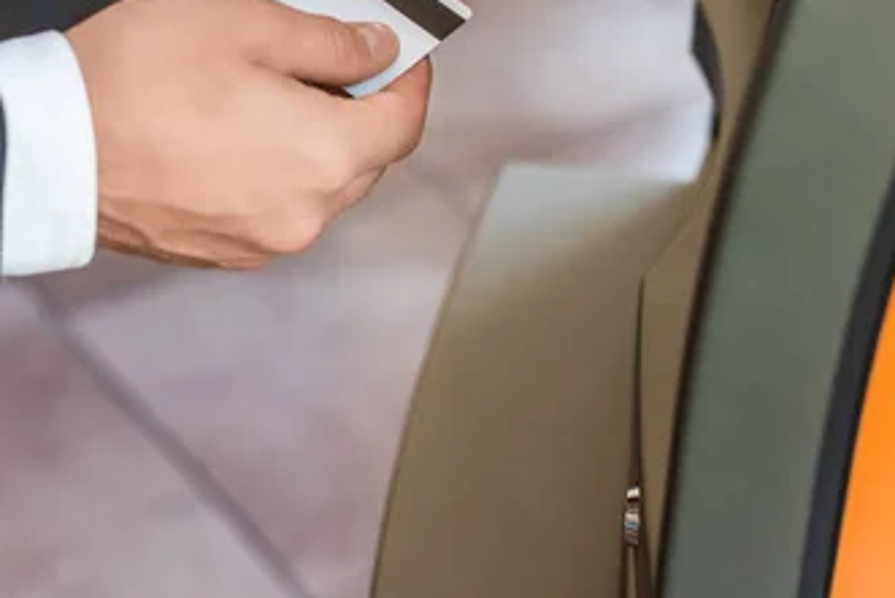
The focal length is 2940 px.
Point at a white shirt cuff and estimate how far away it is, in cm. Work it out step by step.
Position in the image: (44, 158)
Opposite edges: (39, 36), (50, 271)
Span in the image = √((50 - 39)² + (271 - 36)²) = 235 px
Real span ≈ 8.1 cm
Depth = focal length · real span / span in the image = 2940 · 8.1 / 235 = 101.3 cm
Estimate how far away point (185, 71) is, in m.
1.01
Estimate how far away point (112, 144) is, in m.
1.01
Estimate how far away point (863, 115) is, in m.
0.86
